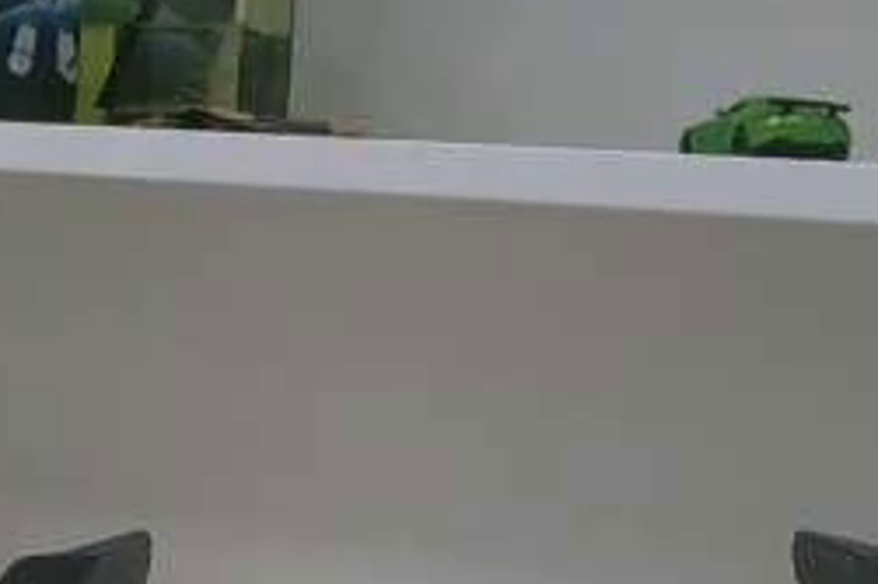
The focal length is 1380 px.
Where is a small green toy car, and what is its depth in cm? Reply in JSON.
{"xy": [767, 127], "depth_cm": 46.1}
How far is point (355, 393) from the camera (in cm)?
72.3
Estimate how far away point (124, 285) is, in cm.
76.9
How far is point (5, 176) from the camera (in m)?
0.794
